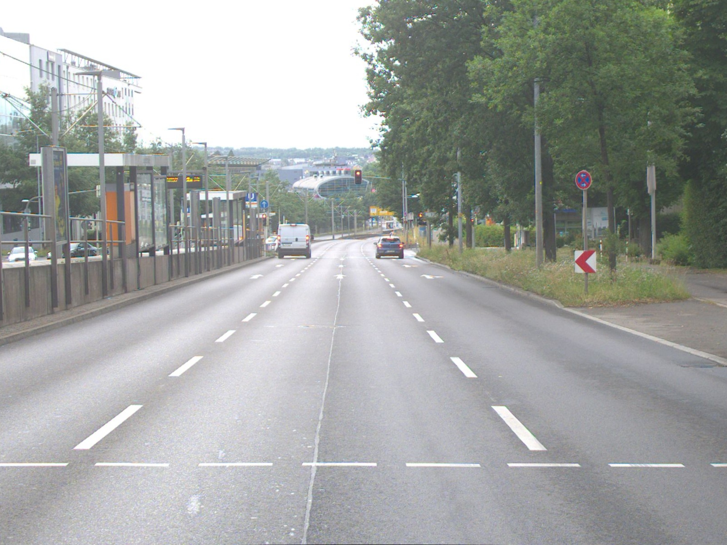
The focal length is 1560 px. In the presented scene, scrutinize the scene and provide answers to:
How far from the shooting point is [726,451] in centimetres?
1168

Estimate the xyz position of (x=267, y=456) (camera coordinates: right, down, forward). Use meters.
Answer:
(-0.69, 1.32, 11.24)

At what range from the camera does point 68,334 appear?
80.7 feet

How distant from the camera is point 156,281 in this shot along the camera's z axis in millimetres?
42047

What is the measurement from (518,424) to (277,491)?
3.87m

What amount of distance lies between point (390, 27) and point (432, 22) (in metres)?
4.31

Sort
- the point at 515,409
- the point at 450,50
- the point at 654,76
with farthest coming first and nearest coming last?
the point at 450,50 → the point at 654,76 → the point at 515,409

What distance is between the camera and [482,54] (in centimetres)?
4384

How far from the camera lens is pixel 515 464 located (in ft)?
35.4

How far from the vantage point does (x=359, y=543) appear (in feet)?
25.9

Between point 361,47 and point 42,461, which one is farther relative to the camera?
point 361,47

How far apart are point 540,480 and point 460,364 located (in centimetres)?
930

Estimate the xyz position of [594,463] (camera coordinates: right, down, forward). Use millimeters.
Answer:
(1618, 1328, 10933)

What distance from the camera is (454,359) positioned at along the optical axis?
2004 centimetres

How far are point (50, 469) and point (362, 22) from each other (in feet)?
123

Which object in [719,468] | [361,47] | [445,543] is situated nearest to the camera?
[445,543]

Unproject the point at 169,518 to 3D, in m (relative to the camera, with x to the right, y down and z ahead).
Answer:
(-1.08, 1.36, 8.67)

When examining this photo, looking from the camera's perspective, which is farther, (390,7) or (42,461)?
(390,7)

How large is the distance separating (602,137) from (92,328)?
16.2m

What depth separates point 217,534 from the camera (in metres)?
8.19

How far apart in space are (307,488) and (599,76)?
27.1 meters

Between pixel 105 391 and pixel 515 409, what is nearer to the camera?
pixel 515 409

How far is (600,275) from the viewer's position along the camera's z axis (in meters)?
38.1
